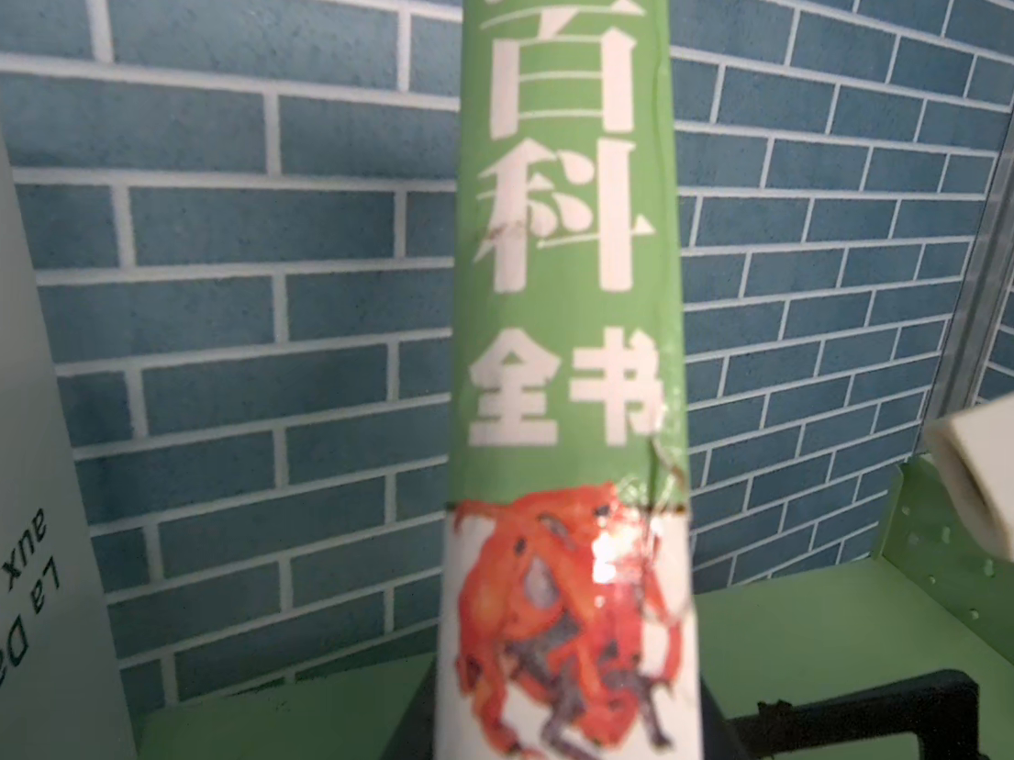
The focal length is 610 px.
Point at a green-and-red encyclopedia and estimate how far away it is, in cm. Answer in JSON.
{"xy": [570, 694], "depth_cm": 5.4}
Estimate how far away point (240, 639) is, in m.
0.367
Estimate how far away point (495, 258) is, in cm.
6.5
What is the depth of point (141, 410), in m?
0.303
